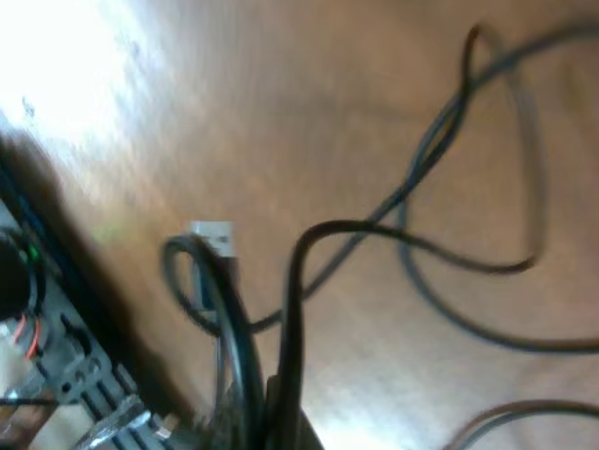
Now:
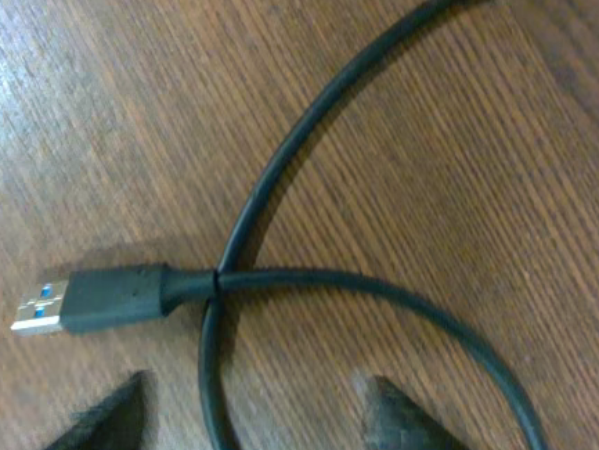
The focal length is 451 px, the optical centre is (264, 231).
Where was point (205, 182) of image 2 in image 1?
[395, 136]
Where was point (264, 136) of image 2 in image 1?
[423, 109]
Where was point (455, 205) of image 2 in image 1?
[530, 126]
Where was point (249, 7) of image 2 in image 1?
[407, 44]
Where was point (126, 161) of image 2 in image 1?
[356, 133]
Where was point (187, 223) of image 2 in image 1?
[389, 157]
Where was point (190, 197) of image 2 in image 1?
[389, 145]
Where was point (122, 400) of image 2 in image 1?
on the gripper
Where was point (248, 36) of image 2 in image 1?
[408, 60]
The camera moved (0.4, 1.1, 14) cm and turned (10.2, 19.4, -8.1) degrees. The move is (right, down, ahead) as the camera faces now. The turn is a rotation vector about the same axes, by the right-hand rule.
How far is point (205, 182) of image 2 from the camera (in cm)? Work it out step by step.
Match in image 1: (395, 136)
Lens distortion: small
Without the rotation = (395, 136) rotated by (-10.2, -19.4, 8.1) degrees = (244, 228)
Parallax in y = 228 - 182 = 46 px
Pixels from centre = 228 - 231 = -3 px
Depth = (focal length × move down - pixels from centre × move ahead) / parallax = (451 × 1.1 - (-3) × 14) / 46 = (496.1 - (-42)) / 46 = 538.1 / 46 = 11.7 cm
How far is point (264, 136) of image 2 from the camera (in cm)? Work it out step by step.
Match in image 1: (423, 109)
Lens distortion: small
Without the rotation = (423, 109) rotated by (-10.2, -19.4, 8.1) degrees = (271, 208)
Parallax in y = 208 - 136 = 72 px
Pixels from centre = 208 - 231 = -23 px
Depth = (focal length × move down - pixels from centre × move ahead) / parallax = (451 × 1.1 - (-23) × 14) / 72 = (496.1 - (-322)) / 72 = 818.1 / 72 = 11.4 cm
